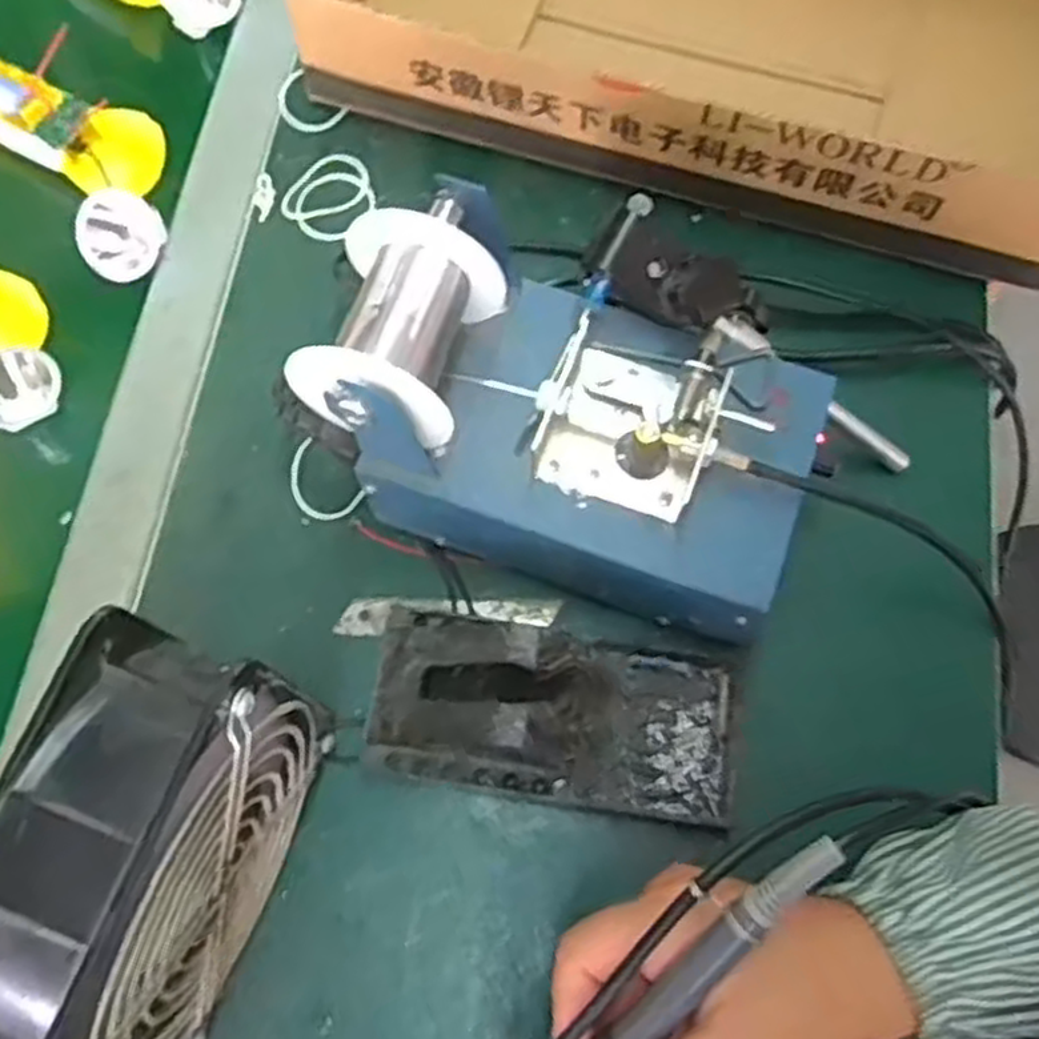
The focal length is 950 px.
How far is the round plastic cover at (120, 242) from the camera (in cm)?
50.1
